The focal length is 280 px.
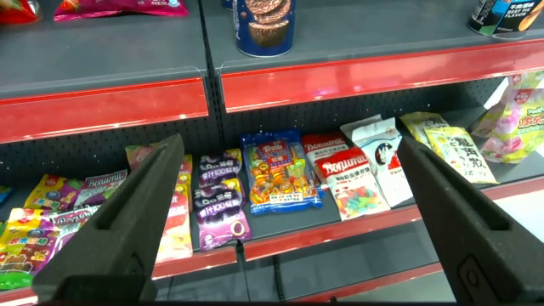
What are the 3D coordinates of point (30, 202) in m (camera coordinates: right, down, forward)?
(-0.606, 0.115, 0.688)

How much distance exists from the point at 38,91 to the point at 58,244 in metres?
0.503

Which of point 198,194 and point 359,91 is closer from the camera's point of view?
point 359,91

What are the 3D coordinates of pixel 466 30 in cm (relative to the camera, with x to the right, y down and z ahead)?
(25.3, -16.6, 36.3)

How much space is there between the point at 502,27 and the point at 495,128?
0.506m

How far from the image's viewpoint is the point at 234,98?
28.8cm

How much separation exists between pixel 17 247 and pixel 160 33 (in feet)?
2.181

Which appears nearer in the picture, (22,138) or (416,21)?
(22,138)

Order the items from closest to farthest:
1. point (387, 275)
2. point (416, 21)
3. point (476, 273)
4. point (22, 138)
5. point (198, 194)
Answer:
point (476, 273), point (22, 138), point (416, 21), point (198, 194), point (387, 275)

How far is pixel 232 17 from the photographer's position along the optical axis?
0.377 meters

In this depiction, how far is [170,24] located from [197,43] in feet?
0.255

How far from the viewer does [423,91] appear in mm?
845

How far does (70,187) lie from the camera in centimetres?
72.0

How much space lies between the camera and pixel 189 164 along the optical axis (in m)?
0.723

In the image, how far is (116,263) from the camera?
7.2 centimetres

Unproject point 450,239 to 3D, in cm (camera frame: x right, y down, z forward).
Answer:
(6.2, 2.9, 9.7)

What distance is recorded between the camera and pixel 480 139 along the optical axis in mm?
798

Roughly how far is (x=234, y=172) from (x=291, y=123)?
0.219 metres

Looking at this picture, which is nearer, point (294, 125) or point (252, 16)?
point (252, 16)

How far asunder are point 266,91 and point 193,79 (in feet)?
0.244

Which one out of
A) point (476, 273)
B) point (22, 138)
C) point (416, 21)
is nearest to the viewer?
point (476, 273)

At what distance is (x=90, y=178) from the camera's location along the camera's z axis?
750mm

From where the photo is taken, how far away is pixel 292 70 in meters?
0.289
